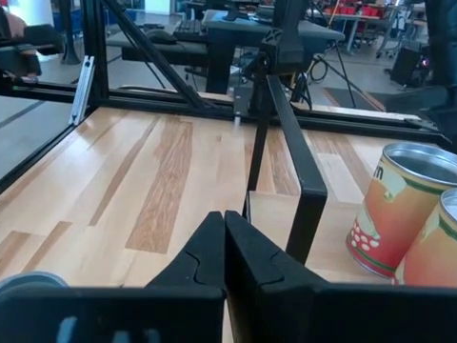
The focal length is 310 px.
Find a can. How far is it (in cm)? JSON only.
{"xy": [402, 172], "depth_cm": 23.1}
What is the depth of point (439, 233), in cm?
19.1
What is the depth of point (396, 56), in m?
4.630
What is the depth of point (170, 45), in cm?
105.3
